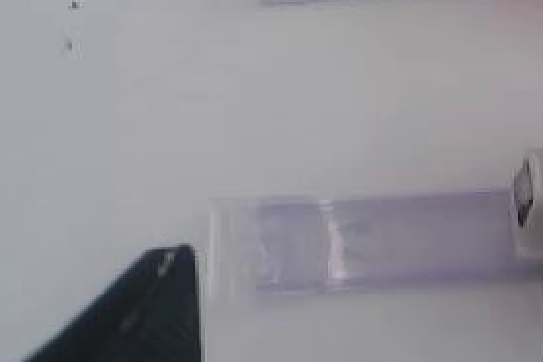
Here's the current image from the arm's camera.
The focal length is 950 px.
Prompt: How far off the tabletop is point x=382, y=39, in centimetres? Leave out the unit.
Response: 0.0

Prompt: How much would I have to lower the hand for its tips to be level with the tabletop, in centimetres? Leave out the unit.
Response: 19.7

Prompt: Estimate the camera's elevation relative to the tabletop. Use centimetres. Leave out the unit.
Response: 31.3

